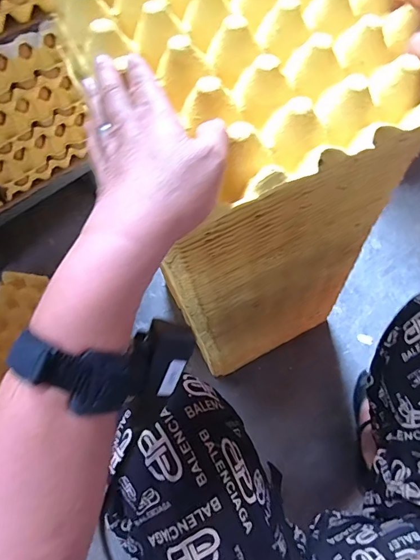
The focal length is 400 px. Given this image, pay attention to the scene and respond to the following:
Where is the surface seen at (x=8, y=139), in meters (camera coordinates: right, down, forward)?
(-0.400, -0.281, 0.820)

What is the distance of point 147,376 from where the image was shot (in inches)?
10.27

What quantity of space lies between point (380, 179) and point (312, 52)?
6.50 inches

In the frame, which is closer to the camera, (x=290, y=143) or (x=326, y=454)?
(x=290, y=143)

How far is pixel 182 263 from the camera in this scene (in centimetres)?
37.3

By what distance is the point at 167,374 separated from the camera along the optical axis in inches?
10.64

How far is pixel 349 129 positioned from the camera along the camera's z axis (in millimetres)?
307

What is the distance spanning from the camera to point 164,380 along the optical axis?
270 millimetres

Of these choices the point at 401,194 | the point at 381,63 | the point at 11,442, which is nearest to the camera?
the point at 11,442

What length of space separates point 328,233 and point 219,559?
0.357 metres

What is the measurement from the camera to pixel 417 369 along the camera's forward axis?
0.435 metres

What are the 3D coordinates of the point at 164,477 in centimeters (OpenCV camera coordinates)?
(-4.1, 18.2, 38.1)

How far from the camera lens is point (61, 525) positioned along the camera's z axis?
0.223 metres

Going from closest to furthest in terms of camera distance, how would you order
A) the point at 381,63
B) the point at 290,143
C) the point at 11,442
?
the point at 11,442
the point at 290,143
the point at 381,63

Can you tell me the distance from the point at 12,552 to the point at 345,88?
0.355 meters

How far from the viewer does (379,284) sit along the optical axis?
3.242 ft

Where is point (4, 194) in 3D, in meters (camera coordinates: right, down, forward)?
(-0.445, -0.187, 0.899)

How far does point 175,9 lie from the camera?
1.230 ft

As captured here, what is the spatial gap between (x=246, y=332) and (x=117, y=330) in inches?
18.80

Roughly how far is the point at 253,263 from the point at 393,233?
0.764 m

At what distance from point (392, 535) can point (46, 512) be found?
1.173 ft

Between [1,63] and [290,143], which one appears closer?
[290,143]

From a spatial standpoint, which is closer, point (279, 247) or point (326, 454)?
point (279, 247)
